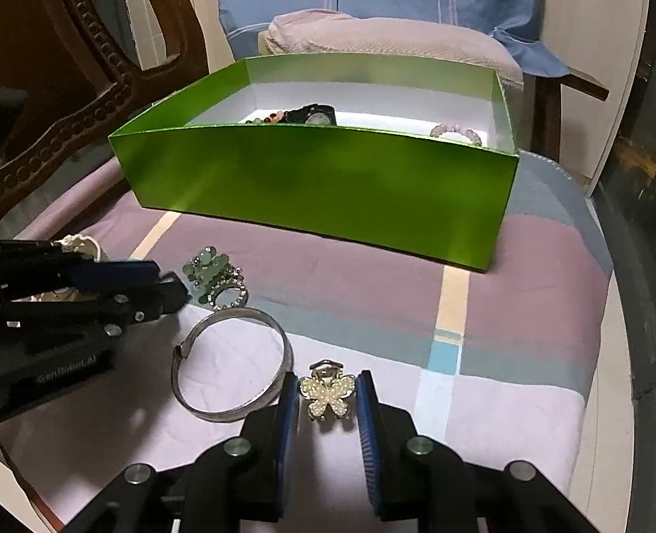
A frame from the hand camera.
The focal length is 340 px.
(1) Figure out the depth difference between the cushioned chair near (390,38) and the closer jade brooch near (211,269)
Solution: 16.1 cm.
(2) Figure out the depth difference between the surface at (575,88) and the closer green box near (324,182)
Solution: 39.9 cm.
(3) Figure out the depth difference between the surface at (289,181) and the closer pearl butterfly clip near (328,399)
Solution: 6.7 cm.
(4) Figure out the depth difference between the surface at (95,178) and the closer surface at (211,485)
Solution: 18.7 cm.
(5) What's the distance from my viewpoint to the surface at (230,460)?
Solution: 6.5 cm.
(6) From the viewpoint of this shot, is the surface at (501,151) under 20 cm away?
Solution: Yes.
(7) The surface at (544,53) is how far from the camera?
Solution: 60.1 cm.
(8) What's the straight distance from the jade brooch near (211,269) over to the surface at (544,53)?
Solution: 92.6 cm.
